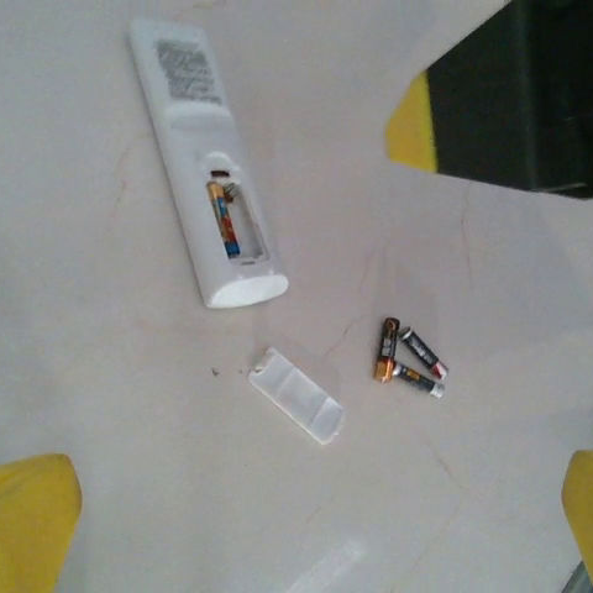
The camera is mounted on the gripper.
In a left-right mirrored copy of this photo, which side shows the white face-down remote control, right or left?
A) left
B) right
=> B) right
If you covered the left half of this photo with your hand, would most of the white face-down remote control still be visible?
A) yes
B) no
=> B) no
